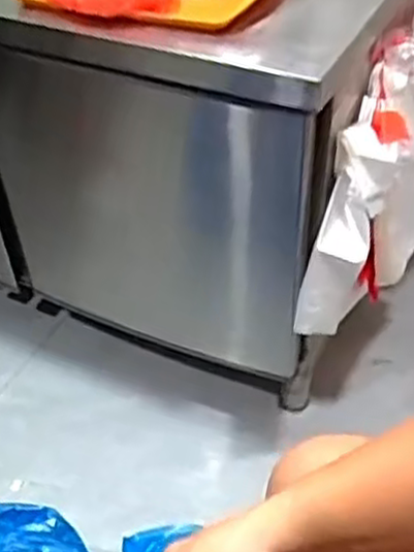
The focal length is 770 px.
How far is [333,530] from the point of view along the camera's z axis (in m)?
0.440

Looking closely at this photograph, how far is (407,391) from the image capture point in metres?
1.697

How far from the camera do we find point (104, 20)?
42.86 inches

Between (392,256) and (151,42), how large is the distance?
51.0 centimetres

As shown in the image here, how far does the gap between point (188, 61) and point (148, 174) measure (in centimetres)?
26.5

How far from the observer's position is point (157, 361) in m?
1.753

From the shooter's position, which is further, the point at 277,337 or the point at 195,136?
the point at 277,337

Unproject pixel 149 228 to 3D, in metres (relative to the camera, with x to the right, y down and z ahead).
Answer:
(-0.103, -0.079, 1.366)

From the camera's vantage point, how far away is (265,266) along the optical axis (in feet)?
4.326

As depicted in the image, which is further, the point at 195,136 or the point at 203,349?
the point at 203,349

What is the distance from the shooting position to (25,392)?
1591 mm

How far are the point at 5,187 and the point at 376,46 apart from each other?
0.701 metres

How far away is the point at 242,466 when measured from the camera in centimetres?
149.7

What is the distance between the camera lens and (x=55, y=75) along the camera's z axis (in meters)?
1.195

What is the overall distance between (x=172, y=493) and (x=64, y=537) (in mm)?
388

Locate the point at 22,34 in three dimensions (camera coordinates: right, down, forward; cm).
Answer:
(-27.1, -34.7, 116.1)

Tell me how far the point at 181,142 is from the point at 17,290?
63.5 centimetres

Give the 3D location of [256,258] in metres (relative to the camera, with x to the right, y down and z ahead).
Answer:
(0.082, -0.025, 1.307)

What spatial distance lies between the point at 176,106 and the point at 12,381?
0.751 metres

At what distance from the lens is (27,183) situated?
141.9cm
